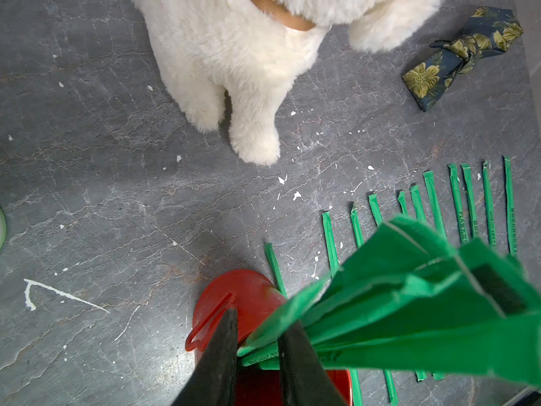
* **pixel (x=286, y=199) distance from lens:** 256 mm.
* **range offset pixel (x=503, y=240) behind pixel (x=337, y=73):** 99 mm.
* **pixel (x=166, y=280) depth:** 212 mm.
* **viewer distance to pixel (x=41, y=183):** 180 mm.
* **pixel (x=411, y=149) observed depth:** 324 mm.
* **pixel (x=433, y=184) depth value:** 328 mm.
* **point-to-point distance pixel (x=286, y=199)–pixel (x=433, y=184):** 221 mm.
